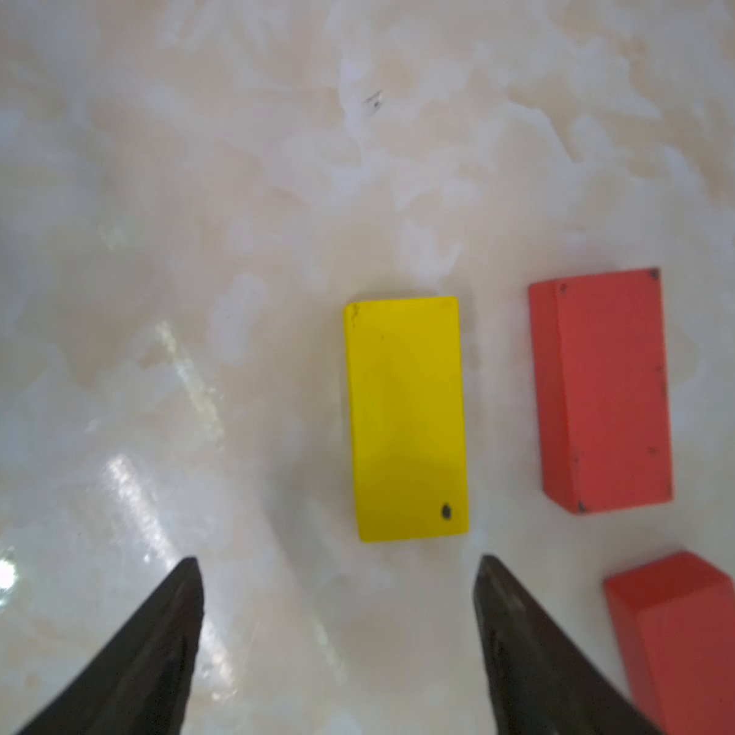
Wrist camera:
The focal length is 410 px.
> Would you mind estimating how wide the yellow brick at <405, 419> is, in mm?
30 mm
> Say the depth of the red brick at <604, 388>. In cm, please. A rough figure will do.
11 cm
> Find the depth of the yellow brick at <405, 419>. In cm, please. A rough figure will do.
11 cm
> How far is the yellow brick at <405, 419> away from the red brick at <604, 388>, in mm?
53 mm
